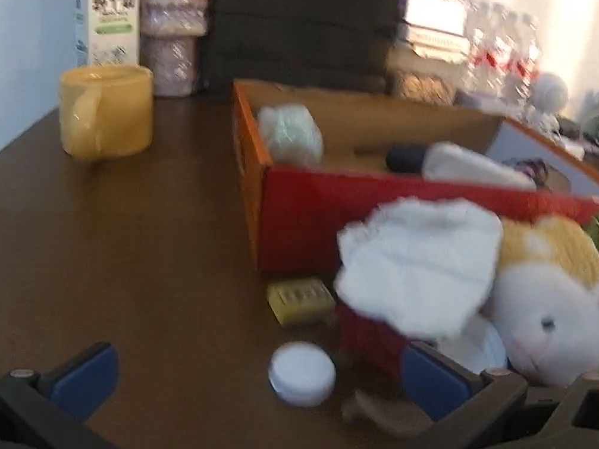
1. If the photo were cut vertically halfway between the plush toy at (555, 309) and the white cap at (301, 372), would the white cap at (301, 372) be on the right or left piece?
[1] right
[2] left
2
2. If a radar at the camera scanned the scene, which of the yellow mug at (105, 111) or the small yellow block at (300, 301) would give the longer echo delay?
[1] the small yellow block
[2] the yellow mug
2
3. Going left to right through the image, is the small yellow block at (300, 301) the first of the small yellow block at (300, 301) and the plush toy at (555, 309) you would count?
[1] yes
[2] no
1
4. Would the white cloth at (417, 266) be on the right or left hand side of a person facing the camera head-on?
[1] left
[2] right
1
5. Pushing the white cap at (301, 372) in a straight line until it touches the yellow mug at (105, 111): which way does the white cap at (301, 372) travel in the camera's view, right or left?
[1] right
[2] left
2
